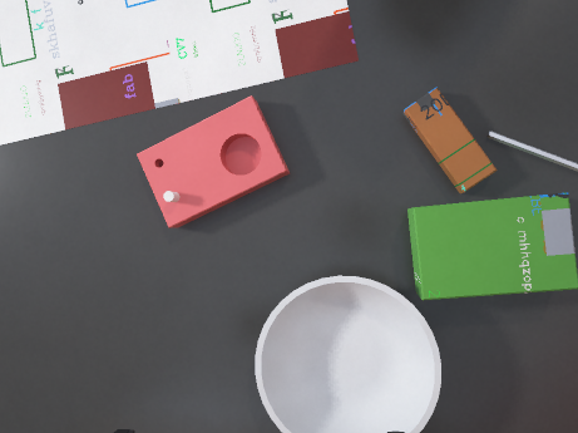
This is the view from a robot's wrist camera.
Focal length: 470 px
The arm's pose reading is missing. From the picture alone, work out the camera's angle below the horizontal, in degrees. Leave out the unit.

82

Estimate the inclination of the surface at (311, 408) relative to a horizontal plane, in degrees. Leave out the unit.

44

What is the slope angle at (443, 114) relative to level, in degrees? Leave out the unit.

0

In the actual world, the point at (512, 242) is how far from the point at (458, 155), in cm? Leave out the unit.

5

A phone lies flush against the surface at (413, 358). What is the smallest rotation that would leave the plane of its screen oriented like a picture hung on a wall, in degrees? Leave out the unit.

42

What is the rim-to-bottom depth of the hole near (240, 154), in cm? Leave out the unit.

1

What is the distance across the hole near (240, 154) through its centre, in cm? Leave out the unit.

2

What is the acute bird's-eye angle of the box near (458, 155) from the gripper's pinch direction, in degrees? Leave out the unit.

55

